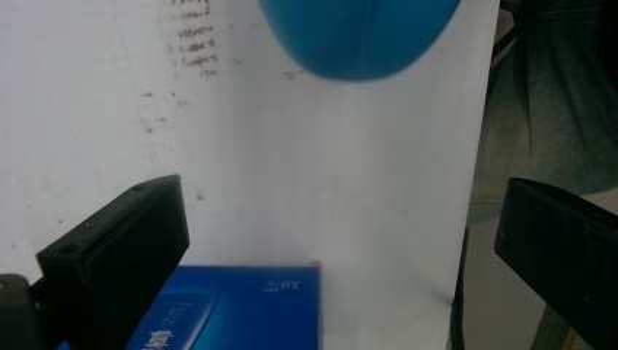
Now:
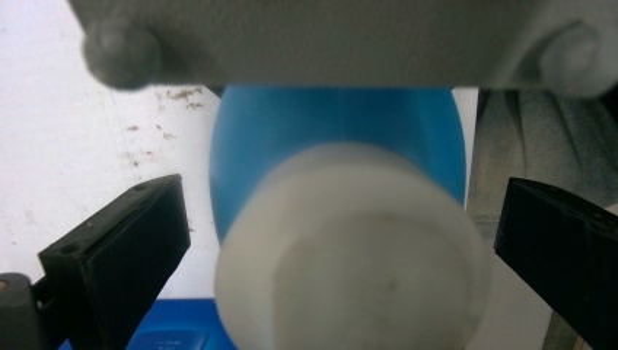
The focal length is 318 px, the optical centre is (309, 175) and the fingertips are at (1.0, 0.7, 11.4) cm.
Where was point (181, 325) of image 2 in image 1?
[193, 289]
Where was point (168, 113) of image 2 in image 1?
[182, 80]
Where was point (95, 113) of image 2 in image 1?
[111, 78]
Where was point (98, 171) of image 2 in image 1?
[112, 137]
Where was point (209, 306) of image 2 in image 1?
[218, 273]
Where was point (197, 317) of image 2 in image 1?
[208, 282]
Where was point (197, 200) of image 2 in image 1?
[208, 168]
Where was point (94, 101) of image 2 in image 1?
[110, 66]
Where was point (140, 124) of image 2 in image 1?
[155, 91]
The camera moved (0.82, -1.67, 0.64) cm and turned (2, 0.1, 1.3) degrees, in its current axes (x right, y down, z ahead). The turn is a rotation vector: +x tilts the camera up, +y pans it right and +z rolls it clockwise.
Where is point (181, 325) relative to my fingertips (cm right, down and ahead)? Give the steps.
In image 1: (193, 289)
Lens distortion: small
Corrected for the turn = (193, 289) rotated by (-2, -0.1, -1.3) degrees = (194, 304)
Shift in y = 304 - 325 = -21 px
Pixels from centre = 304 - 175 = 129 px
Depth = (focal length × move down - pixels from centre × move ahead) / shift = (318 × (-1.67) - 129 × 0.64) / (-21) = (-531.06 - 82.56) / (-21) = -613.62 / (-21) = 29.2 cm
Right of the camera ≈ -11.9 cm
Down from the camera ≈ 14.0 cm
From the fingertips = (right, down, depth) - fingertips = (-11.9, 14.0, 29.2) - (1.0, 0.7, 11.4) = (-12.9, 13.3, 17.8) cm
Would the fingertips close on that exact spot? no
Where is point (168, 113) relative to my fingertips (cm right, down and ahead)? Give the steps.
In image 1: (182, 80)
Lens distortion: small
Corrected for the turn = (182, 80) rotated by (-2, -0.1, -1.3) degrees = (181, 95)
Shift in y = 95 - 113 = -18 px
Pixels from centre = 95 - 175 = -80 px
Depth = (focal length × move down - pixels from centre × move ahead) / shift = (318 × (-1.67) - (-80) × 0.64) / (-18) = (-531.06 - (-51.2)) / (-18) = -479.86 / (-18) = 26.7 cm
Right of the camera = (x - centre x) × depth / focal length = (168 - 309) × 26.7 / 318 = -11.8 cm
Down from the camera = (y - centre y) × depth / focal length = (113 - 175) × 26.7 / 318 = -5.2 cm
From the fingertips = (right, down, depth) - fingertips = (-11.8, -5.2, 26.7) - (1.0, 0.7, 11.4) = (-12.8, -5.9, 15.3) cm
Would the fingertips close on that exact spot? no
